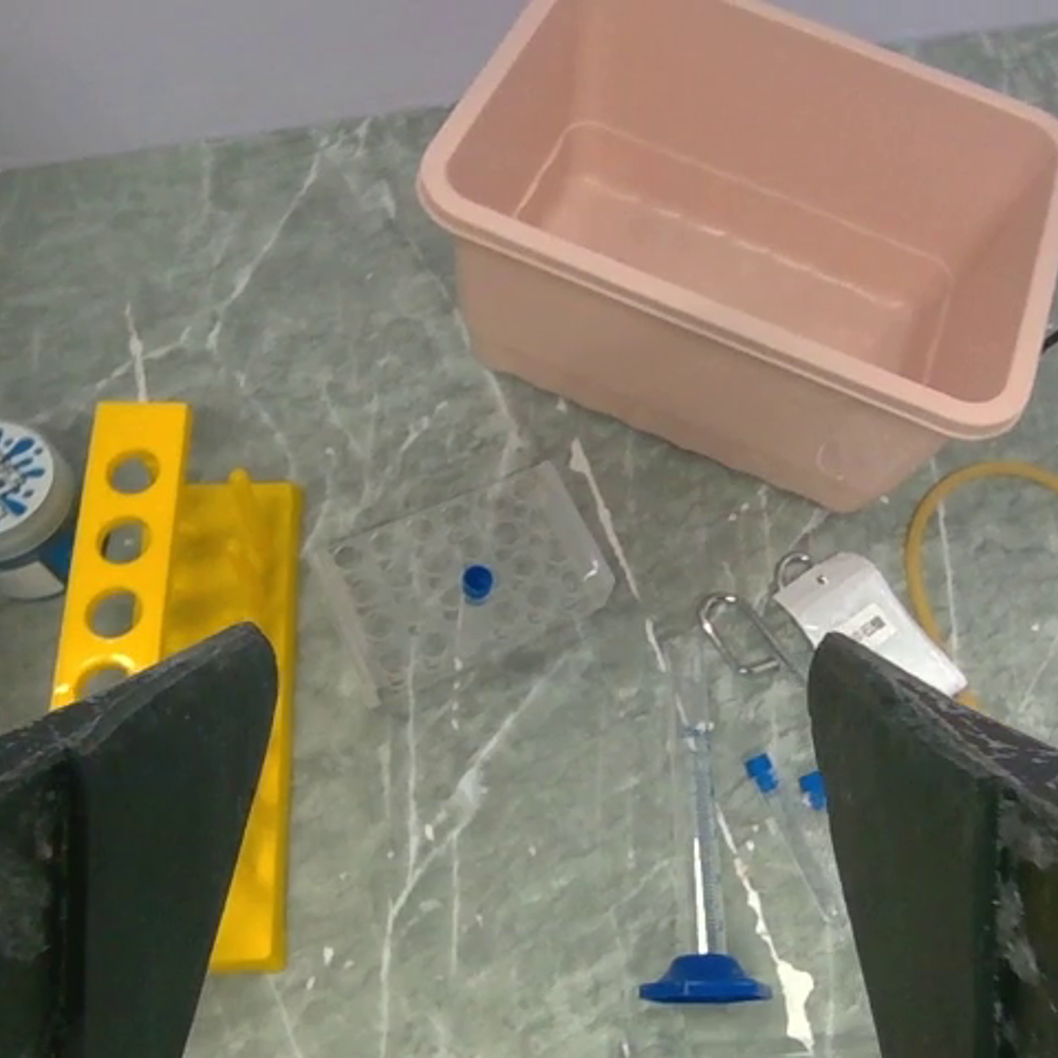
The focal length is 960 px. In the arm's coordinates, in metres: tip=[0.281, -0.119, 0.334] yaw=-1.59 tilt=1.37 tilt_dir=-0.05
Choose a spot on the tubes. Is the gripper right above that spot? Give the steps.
Tubes: pixel (761, 772)
Spot straight below the gripper: (473, 897)
Gap right in the picture ≈ 0.137 m
Gap up in the picture ≈ 0.061 m
Picture right, in the arm's axes = (cos(yaw), sin(yaw)) = (cos(-1.59), sin(-1.59)) = (-0.019, -1.000)
Picture up, in the arm's axes = (-sin(yaw), cos(yaw)) = (1.000, -0.019)
Move = gap right × picture right + gap up × picture up = 0.137 × (-0.019, -1.000) + 0.061 × (1.000, -0.019) = (0.058, -0.138) m
Target = tip + move = (0.281, -0.119) + (0.058, -0.138) = (0.339, -0.257) m
Distance to move = √(0.058² + (-0.138)²) = 0.150 m
Lined up (within 0.02 m)? 0.150 ≥ 0.02, so no
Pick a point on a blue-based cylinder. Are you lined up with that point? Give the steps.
Blue-based cylinder: pixel (706, 884)
Spot straight below the gripper: (473, 897)
Gap right in the picture ≈ 0.110 m
Gap up in the picture ≈ 0.009 m
Picture right, in the arm's axes = (cos(yaw), sin(yaw)) = (cos(-1.59), sin(-1.59)) = (-0.019, -1.000)
Picture up, in the arm's axes = (-sin(yaw), cos(yaw)) = (1.000, -0.019)
Move = gap right × picture right + gap up × picture up = 0.110 × (-0.019, -1.000) + 0.009 × (1.000, -0.019) = (0.007, -0.110) m
Target = tip + move = (0.281, -0.119) + (0.007, -0.110) = (0.288, -0.229) m
Distance to move = √(0.007² + (-0.110)²) = 0.110 m
Lined up (within 0.02 m)? 0.110 ≥ 0.02, so no
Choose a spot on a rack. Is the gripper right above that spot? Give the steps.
Rack: pixel (142, 598)
Spot straight below the gripper: (473, 897)
Gap right in the picture ≈ -0.143 m
Gap up in the picture ≈ 0.100 m
Picture right, in the arm's axes = (cos(yaw), sin(yaw)) = (cos(-1.59), sin(-1.59)) = (-0.019, -1.000)
Picture up, in the arm's axes = (-sin(yaw), cos(yaw)) = (1.000, -0.019)
Move = gap right × picture right + gap up × picture up = -0.143 × (-0.019, -1.000) + 0.100 × (1.000, -0.019) = (0.103, 0.141) m
Target = tip + move = (0.281, -0.119) + (0.103, 0.141) = (0.384, 0.022) m
Distance to move = √(0.103² + 0.141²) = 0.175 m
Lined up (within 0.02 m)? 0.175 ≥ 0.02, so no
